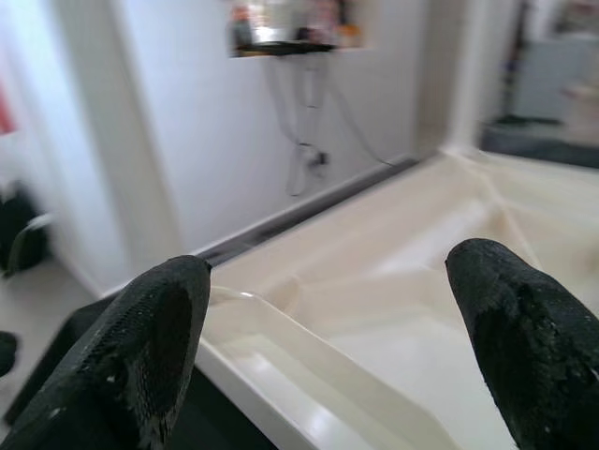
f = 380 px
Input: At what distance from the camera does pixel <489, 296> appear?
Output: 0.08 meters.
Input: camera-to-pixel <394, 188> minus camera-to-pixel <367, 313>?
Output: 0.16 meters.
Input: How far does pixel <117, 313> sit from pixel <336, 404>?
Output: 0.16 meters.
Input: Who is nearer to the camera, pixel <375, 327> or pixel <336, 404>?
Output: Pixel <336, 404>.
Input: What is the Euclidean distance between pixel <367, 313> and pixel <552, 291>?
Output: 0.21 meters.
Input: Range to pixel <117, 313>?
Output: 0.07 meters.
